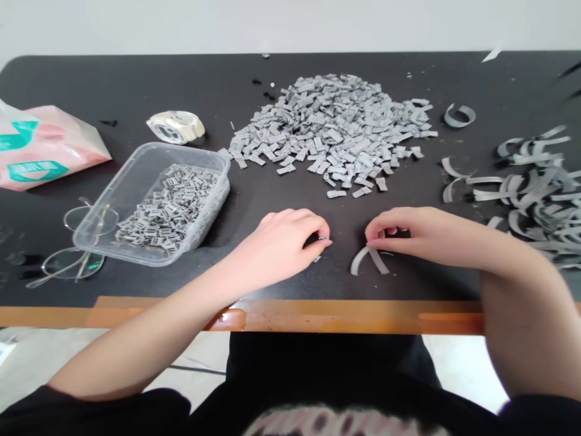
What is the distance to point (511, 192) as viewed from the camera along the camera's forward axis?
0.245 meters

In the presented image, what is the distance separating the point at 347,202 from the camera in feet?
0.850

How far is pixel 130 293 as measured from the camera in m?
0.252

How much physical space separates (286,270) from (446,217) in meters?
0.157

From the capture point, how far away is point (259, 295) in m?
0.233

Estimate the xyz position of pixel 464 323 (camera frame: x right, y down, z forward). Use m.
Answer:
(0.202, 0.162, 0.209)

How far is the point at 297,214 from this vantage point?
21.0 centimetres

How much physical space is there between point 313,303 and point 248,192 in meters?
0.207

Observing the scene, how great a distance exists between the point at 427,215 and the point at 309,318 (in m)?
0.197

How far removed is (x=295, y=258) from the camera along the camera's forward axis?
0.581 feet

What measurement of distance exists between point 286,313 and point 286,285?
0.132ft

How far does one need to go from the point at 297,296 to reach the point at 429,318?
15.6 cm

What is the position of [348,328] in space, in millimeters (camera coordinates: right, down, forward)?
(67, 167, 213)

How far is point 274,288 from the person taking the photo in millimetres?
235

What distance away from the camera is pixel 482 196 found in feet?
0.786

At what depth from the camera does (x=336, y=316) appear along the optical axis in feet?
0.716

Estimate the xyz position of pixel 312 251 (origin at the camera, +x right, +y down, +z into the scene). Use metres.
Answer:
(0.024, 0.047, 0.199)
